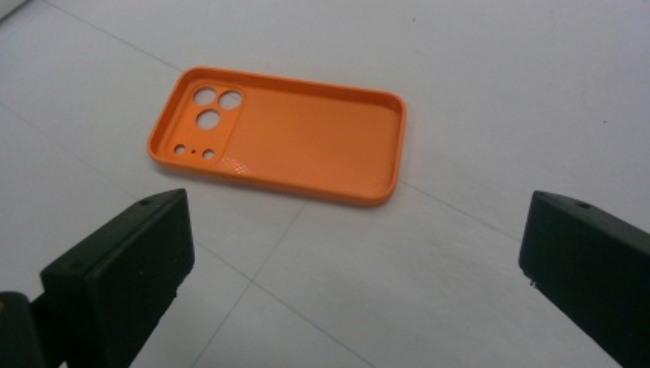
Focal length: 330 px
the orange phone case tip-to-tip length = 16 cm
